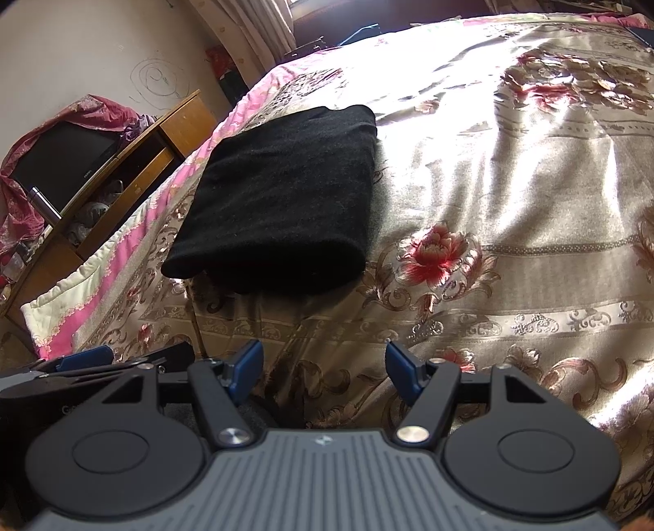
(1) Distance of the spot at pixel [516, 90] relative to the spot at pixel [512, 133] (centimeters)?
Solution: 11.7 cm
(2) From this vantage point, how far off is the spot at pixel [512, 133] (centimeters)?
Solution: 22.9 cm
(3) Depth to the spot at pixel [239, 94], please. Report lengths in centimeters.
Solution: 202.5 cm
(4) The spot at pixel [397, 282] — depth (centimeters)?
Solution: 20.7 cm
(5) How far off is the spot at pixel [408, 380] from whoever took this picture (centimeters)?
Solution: 9.7 cm
